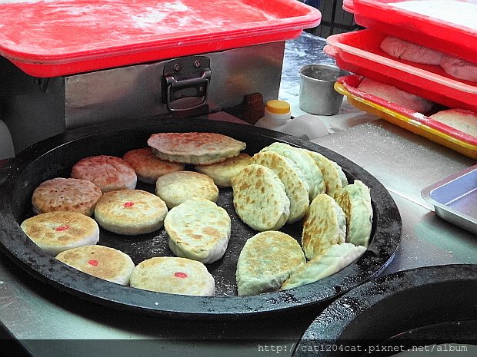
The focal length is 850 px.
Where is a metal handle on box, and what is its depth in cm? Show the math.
Location: (186, 82)
Opposite edges: (170, 110), (200, 56)
Size in pixels = sqrt((200 - 170)^2 + (110 - 56)^2) = 62 px
Real size: about 9.0 cm
Depth = focal length * real size / size in pixels = 850 * 9.0 / 62 = 123.4 cm
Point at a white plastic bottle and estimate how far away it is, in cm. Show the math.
Location: (289, 124)
Opposite edges: (265, 113), (327, 133)
Size in pixels = sqrt((327 - 265)^2 + (133 - 113)^2) = 65 px
Real size: about 10.5 cm
Depth = focal length * real size / size in pixels = 850 * 10.5 / 65 = 137.3 cm
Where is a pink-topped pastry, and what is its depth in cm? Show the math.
Location: (106, 173)
Opposite edges: (73, 166), (137, 179)
Size in pixels = sqrt((137 - 73)^2 + (179 - 166)^2) = 65 px
Real size: about 8.8 cm
Depth = focal length * real size / size in pixels = 850 * 8.8 / 65 = 115.1 cm
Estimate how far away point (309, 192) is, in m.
1.11
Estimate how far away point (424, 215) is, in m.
1.11
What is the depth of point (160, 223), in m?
1.08
